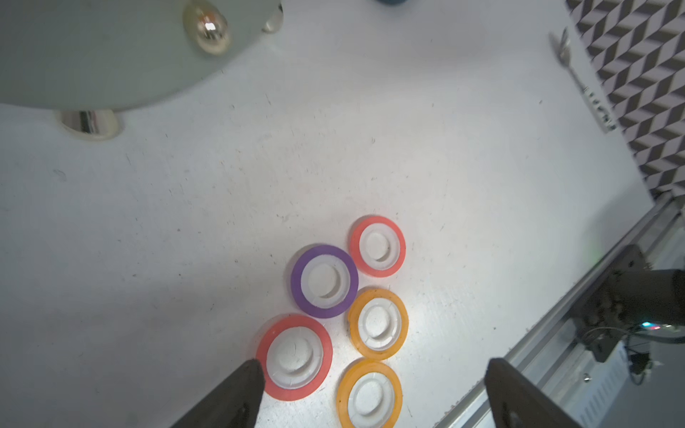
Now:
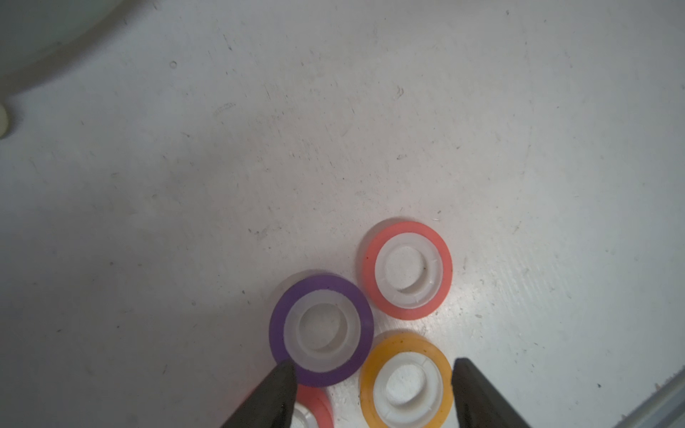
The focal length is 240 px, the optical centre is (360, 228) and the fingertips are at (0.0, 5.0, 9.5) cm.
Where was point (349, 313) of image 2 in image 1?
[343, 272]
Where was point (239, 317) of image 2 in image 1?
[268, 271]
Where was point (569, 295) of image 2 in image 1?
[474, 270]
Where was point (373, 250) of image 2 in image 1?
[357, 233]
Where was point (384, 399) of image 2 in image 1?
[364, 330]
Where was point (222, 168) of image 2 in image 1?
[260, 174]
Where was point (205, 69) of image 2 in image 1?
[252, 112]
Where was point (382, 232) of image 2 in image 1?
[363, 223]
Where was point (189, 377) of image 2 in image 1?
[230, 312]
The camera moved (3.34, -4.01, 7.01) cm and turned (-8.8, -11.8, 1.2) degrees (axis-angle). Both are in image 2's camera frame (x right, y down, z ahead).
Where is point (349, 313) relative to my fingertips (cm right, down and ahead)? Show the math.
Match in image 1: (343, 272)
Lens distortion: small
Without the rotation = (343, 272) rotated by (8.8, 11.8, -1.2) degrees = (393, 235)
Parallax in y = 235 - 313 = -78 px
Pixels from centre = 235 - 228 = 7 px
Depth = (focal length * move down - pixels from centre * move ahead) / parallax = (240 * (-4.01) - 7 * 7.01) / (-78) = (-962.4 - 49.07) / (-78) = -1011.47 / (-78) = 13.0 cm
Right of the camera ≈ -0.6 cm
Down from the camera ≈ 4.3 cm
Offset = (right, down, depth) - fingertips = (-0.6, 4.3, 13.0) - (0.0, 5.0, 9.5) = (-0.6, -0.7, 3.5) cm
Between the fingers? no
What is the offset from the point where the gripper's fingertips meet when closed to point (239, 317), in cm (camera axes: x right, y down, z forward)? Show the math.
Match in image 1: (268, 271)
Lens distortion: small
Without the rotation = (268, 271) rotated by (8.8, 11.8, -1.2) degrees = (323, 234)
Parallax in x = 323 - 239 = 84 px
Pixels from centre = 323 - 360 = -37 px
Depth = (focal length * move right - pixels from centre * move ahead) / parallax = (240 * 3.34 - (-37) * 7.01) / 84 = (801.6 - (-259.37)) / 84 = 1060.97 / 84 = 12.6 cm
Right of the camera ≈ -6.4 cm
Down from the camera ≈ 4.4 cm
Offset = (right, down, depth) - fingertips = (-6.4, 4.4, 12.6) - (0.0, 5.0, 9.5) = (-6.4, -0.6, 3.1) cm
Between the fingers? no
